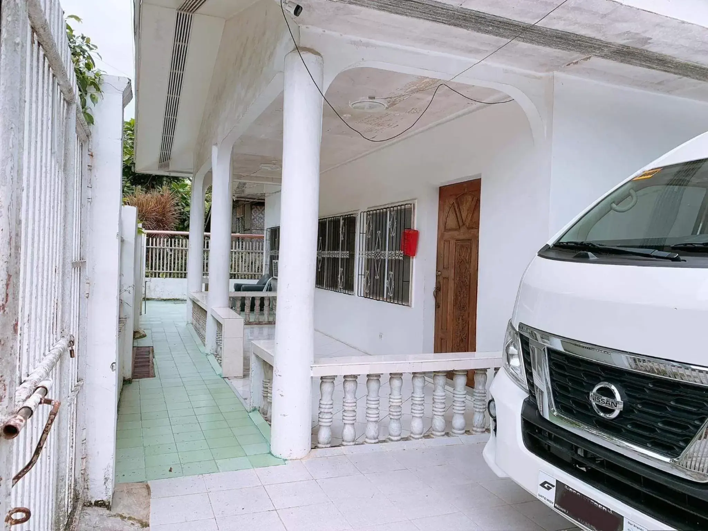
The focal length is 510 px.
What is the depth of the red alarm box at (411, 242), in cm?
612.9
